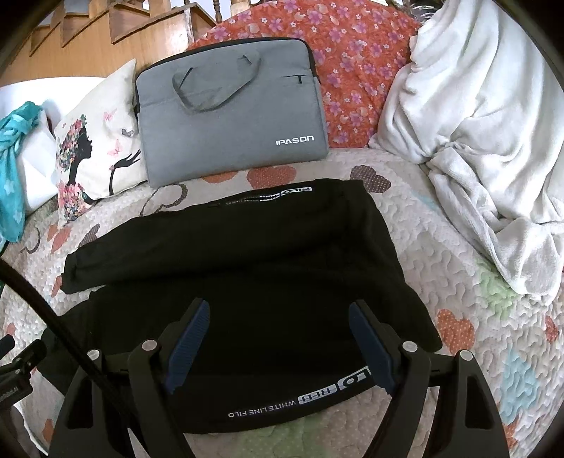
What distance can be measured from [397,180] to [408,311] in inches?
9.32

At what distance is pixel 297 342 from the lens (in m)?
0.162

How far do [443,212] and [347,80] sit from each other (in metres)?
0.345

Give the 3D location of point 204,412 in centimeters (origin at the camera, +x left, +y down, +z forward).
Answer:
(5.9, 13.6, 12.6)

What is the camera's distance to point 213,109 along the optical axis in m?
0.342

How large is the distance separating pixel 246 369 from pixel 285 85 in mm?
442

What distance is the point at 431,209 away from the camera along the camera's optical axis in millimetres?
258

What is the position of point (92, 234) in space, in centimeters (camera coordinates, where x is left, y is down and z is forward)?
(39.0, -1.6, 33.1)

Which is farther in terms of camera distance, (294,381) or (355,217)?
(355,217)

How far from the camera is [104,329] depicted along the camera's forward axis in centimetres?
17.2

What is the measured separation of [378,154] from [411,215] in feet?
0.650

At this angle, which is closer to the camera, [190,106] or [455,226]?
[455,226]

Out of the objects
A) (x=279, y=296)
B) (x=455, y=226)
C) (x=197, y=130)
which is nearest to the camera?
(x=279, y=296)

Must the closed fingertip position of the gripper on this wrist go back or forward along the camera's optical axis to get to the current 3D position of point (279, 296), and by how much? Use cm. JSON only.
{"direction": "forward", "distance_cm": 6.6}

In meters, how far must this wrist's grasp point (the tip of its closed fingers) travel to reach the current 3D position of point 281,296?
0.067

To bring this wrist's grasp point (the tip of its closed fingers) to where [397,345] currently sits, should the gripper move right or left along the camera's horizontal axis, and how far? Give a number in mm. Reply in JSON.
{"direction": "right", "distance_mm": 48}

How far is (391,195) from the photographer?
28.8cm

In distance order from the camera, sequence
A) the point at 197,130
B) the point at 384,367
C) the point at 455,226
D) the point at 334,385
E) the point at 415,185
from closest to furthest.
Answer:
the point at 384,367
the point at 334,385
the point at 455,226
the point at 415,185
the point at 197,130

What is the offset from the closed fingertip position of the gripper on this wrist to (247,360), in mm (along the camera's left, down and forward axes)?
(26, 60, 26)

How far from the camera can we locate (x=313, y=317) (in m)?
0.176

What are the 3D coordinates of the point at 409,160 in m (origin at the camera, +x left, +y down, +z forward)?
(-0.265, -0.166, 0.358)

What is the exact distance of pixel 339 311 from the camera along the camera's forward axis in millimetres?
176

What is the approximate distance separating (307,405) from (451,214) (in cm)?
30.6

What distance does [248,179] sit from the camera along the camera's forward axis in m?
0.360

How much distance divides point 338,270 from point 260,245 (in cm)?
8.5

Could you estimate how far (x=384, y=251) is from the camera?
0.218 m

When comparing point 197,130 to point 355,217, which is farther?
point 197,130
